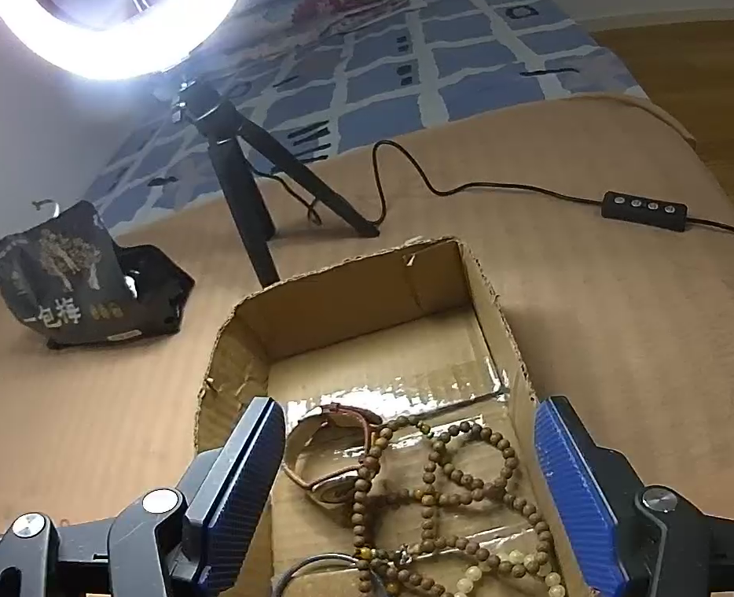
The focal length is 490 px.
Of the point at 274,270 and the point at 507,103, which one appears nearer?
the point at 274,270

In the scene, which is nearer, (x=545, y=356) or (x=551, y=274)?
(x=545, y=356)

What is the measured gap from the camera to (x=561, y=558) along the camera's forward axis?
189 millimetres

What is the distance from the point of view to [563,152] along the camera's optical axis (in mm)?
411

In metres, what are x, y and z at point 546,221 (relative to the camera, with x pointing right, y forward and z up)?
(0.141, 0.361, 0.061)

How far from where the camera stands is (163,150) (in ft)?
2.693

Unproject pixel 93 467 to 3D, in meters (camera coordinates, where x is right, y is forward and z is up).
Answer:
(-0.237, 0.350, -0.145)

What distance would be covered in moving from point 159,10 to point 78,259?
0.242m

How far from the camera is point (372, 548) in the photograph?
9.12 inches

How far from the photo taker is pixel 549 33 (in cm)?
64.7

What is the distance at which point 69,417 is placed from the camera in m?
0.403

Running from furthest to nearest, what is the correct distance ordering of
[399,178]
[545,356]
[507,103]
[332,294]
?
[507,103] > [399,178] > [332,294] > [545,356]

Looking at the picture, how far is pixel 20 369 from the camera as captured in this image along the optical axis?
492 mm

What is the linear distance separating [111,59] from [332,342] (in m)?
0.263

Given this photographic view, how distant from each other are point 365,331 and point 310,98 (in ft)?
1.768

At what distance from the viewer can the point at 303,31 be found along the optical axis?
0.961 meters

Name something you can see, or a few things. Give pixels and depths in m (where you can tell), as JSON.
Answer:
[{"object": "long brown bead string", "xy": [458, 496]}, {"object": "black tripod", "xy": [246, 182], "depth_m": 0.348}, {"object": "red-brown strap", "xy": [332, 457]}, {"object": "open cardboard box", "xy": [240, 352], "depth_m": 0.318}, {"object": "dark snack bag", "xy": [82, 278], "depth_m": 0.404}]

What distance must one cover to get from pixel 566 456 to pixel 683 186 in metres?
0.353
